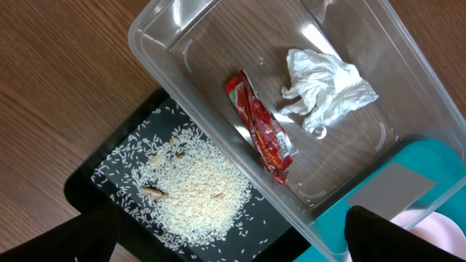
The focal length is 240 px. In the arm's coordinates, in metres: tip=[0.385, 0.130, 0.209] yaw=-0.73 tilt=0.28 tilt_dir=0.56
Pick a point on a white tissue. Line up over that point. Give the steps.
White tissue: pixel (330, 86)
Spot straight below the gripper: (222, 144)
Gap right in the image ≈ 0.113 m
Gap up in the image ≈ 0.054 m
Image right, in the arm's axes = (cos(yaw), sin(yaw)) = (cos(-0.73), sin(-0.73)) = (0.745, -0.667)
Image up, in the arm's axes = (-sin(yaw), cos(yaw)) = (0.667, 0.745)
Move = gap right · image right + gap up · image up = 0.113 · (0.745, -0.667) + 0.054 · (0.667, 0.745) = (0.120, -0.035) m
Target = tip + move = (0.385, 0.130) + (0.120, -0.035) = (0.505, 0.095) m
Length of the move = √(0.120² + (-0.035)²) = 0.125 m
Lined up before the move (within 0.02 m)? 0.125 ≥ 0.02, so no
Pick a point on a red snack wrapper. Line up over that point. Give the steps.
Red snack wrapper: pixel (274, 146)
Spot straight below the gripper: (222, 144)
Gap right in the image ≈ 0.064 m
Gap up in the image ≈ -0.017 m
Image right, in the arm's axes = (cos(yaw), sin(yaw)) = (cos(-0.73), sin(-0.73)) = (0.745, -0.667)
Image up, in the arm's axes = (-sin(yaw), cos(yaw)) = (0.667, 0.745)
Move = gap right · image right + gap up · image up = 0.064 · (0.745, -0.667) + (-0.017) · (0.667, 0.745) = (0.036, -0.055) m
Target = tip + move = (0.385, 0.130) + (0.036, -0.055) = (0.421, 0.075) m
Length of the move = √(0.036² + (-0.055)²) = 0.066 m
Lined up before the move (within 0.02 m)? 0.066 ≥ 0.02, so no
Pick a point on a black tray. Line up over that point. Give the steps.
Black tray: pixel (86, 196)
Spot straight below the gripper: (222, 144)
Gap right in the image ≈ -0.168 m
Gap up in the image ≈ -0.086 m
Image right, in the arm's axes = (cos(yaw), sin(yaw)) = (cos(-0.73), sin(-0.73)) = (0.745, -0.667)
Image up, in the arm's axes = (-sin(yaw), cos(yaw)) = (0.667, 0.745)
Move = gap right · image right + gap up · image up = -0.168 · (0.745, -0.667) + (-0.086) · (0.667, 0.745) = (-0.183, 0.048) m
Target = tip + move = (0.385, 0.130) + (-0.183, 0.048) = (0.202, 0.178) m
Length of the move = √((-0.183)² + 0.048²) = 0.189 m
Lined up before the move (within 0.02 m)? 0.189 ≥ 0.02, so no
